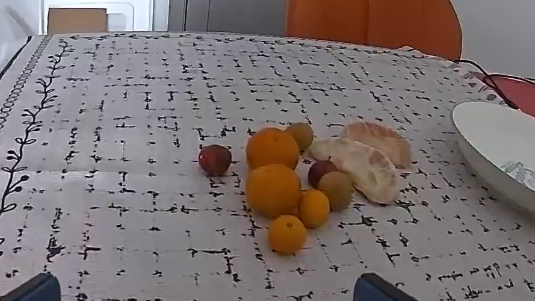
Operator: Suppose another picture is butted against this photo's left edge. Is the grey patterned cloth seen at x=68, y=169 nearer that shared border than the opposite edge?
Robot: yes
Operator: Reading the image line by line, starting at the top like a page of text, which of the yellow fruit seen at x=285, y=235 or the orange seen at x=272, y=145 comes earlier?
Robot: the orange
